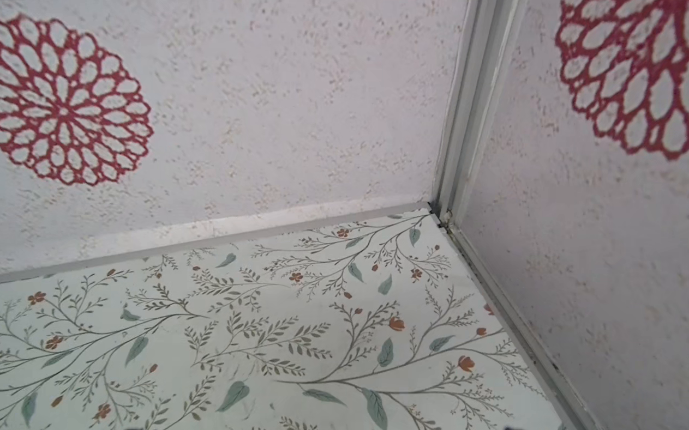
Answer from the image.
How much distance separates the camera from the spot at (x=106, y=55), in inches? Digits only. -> 14.5
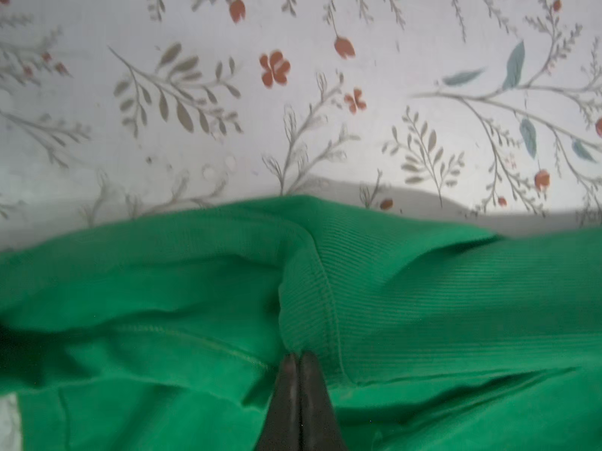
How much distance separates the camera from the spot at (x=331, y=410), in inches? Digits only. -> 2.6
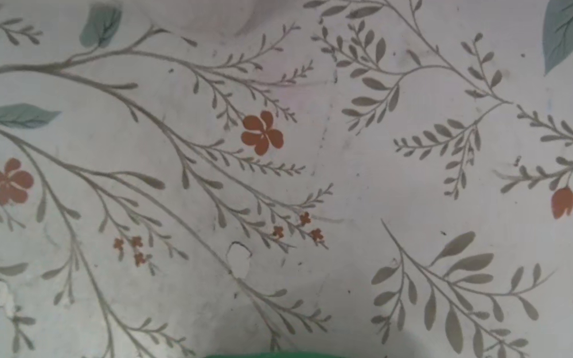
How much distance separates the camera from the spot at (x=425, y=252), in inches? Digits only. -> 5.0
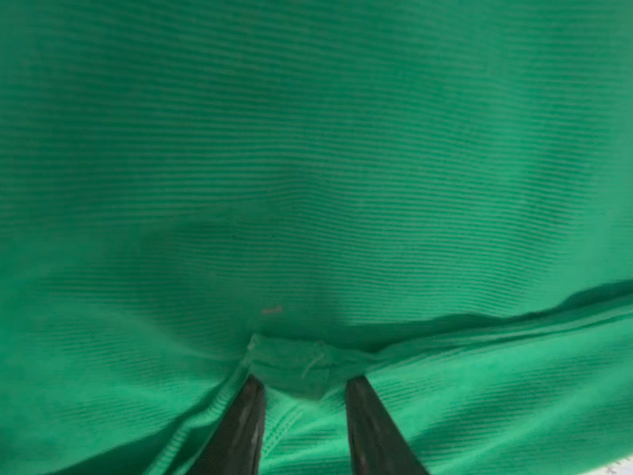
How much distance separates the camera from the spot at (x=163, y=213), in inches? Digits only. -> 3.0
